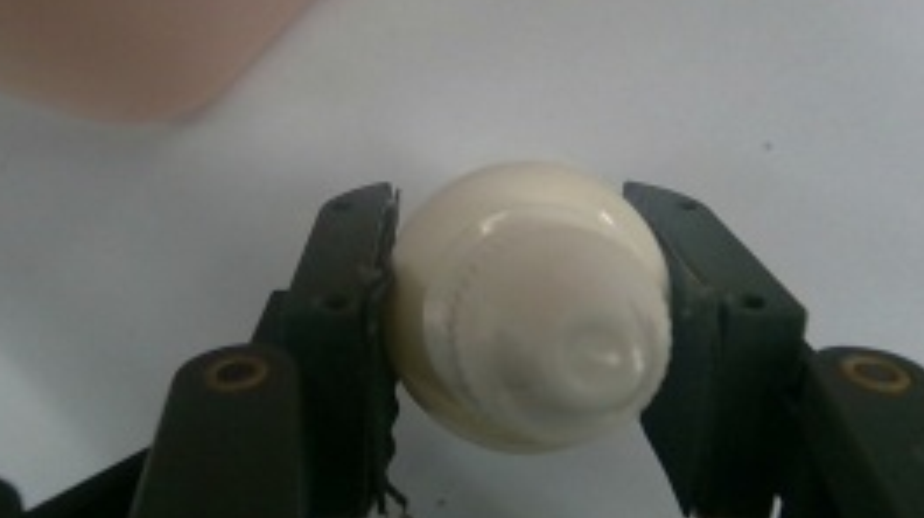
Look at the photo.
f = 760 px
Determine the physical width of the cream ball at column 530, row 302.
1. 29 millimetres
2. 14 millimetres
1.
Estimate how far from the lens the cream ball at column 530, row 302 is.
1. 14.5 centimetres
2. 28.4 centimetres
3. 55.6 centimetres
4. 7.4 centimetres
4.
